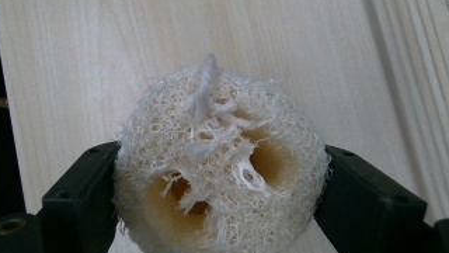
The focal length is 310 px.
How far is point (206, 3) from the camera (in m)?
0.171
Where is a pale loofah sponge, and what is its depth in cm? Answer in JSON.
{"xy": [222, 160], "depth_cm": 7.1}
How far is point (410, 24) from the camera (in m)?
0.155
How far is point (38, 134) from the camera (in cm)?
17.9
